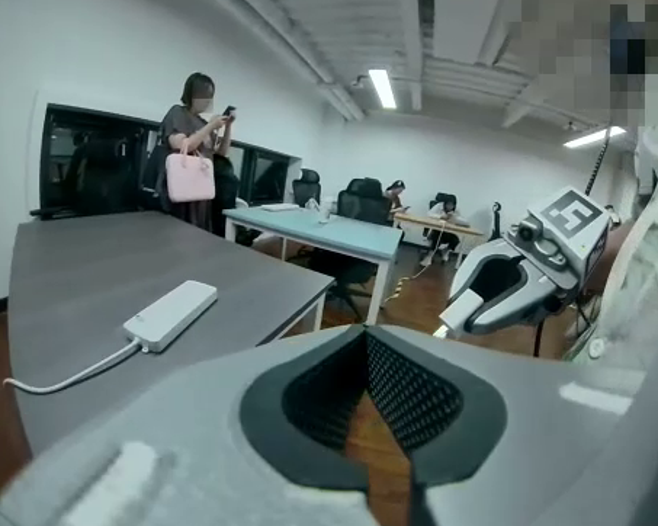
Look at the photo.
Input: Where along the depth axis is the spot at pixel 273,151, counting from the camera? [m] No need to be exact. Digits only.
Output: 2.8
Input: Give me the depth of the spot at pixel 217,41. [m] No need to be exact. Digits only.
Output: 1.4
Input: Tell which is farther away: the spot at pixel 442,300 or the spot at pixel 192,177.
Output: spot at pixel 442,300
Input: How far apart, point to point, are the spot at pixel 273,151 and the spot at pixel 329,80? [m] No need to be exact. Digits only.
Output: 1.2
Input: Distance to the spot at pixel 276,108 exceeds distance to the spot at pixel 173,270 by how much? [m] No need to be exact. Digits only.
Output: 1.9
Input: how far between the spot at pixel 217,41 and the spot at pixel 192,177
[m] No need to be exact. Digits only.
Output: 1.7
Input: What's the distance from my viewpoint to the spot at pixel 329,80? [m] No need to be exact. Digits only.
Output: 2.2
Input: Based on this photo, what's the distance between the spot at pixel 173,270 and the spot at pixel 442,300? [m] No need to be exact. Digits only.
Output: 2.3
